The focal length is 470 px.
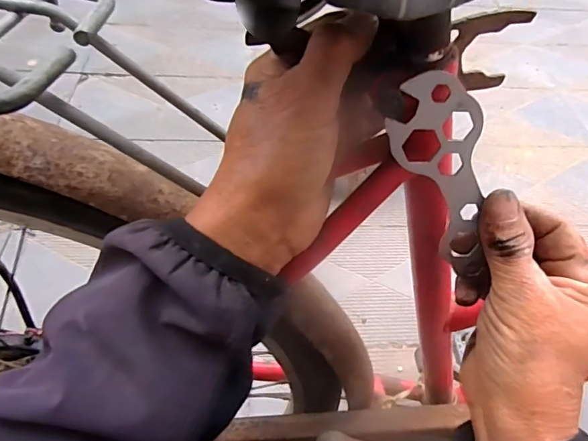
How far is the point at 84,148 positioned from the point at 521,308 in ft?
0.79

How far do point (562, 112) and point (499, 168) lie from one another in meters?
0.36

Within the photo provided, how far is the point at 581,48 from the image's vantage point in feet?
5.39

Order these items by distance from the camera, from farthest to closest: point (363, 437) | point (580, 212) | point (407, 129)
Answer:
point (580, 212) → point (363, 437) → point (407, 129)

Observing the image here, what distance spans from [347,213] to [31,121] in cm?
17.8

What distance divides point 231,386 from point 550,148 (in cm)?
132.8

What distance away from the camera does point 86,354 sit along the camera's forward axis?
193 millimetres

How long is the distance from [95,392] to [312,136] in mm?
135

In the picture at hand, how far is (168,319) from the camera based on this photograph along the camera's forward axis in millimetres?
203

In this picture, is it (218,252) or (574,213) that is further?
(574,213)

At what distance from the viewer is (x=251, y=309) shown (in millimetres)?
198

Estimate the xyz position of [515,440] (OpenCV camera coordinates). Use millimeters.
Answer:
(107, 106, 219)

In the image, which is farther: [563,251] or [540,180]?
[540,180]

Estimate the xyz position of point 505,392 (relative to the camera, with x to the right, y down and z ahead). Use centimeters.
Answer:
(10.2, 8.3, 22.1)

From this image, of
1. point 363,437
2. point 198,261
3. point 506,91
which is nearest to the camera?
point 198,261

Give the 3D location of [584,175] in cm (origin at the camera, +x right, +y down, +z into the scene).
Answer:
(77.8, -12.1, 121.0)

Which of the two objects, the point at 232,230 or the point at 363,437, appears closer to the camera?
the point at 232,230

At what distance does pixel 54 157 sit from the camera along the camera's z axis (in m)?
0.26

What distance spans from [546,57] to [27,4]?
69.42 inches

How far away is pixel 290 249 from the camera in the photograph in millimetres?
230

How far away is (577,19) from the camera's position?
69.35 inches

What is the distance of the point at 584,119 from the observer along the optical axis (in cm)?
134.4

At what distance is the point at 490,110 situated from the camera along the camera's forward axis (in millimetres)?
1341
